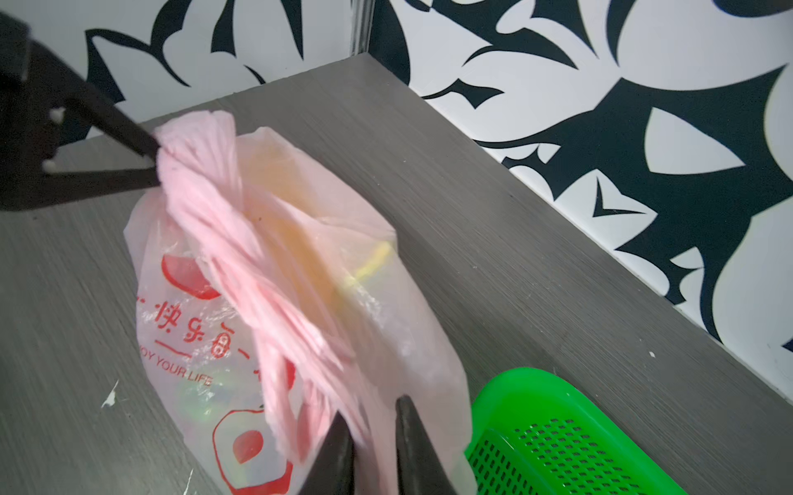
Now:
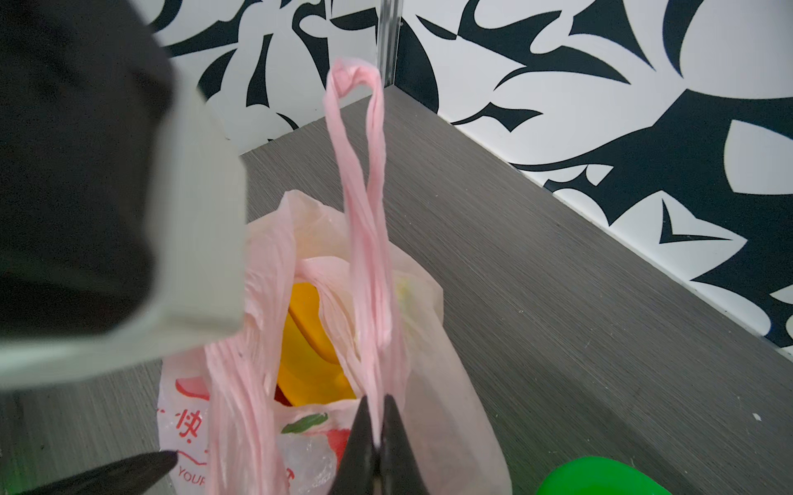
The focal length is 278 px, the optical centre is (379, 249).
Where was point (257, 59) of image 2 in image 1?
[224, 4]
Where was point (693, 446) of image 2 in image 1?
[603, 376]
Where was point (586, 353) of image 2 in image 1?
[527, 303]
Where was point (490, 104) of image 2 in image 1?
[457, 80]
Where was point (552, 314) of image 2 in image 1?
[501, 270]
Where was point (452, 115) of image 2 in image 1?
[423, 89]
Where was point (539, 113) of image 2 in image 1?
[501, 91]
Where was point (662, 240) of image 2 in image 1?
[594, 214]
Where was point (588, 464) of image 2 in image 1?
[519, 372]
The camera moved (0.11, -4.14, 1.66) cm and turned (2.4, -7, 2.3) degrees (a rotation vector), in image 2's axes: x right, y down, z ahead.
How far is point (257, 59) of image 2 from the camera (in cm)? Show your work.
Same point in image 1: (224, 4)
Lens distortion: small, but non-square pixels can throw off triangulation
Depth ≈ 46.9 cm
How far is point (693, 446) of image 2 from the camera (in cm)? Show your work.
Same point in image 1: (603, 376)
Lens distortion: small, but non-square pixels can throw off triangulation
Depth ≈ 29.0 cm
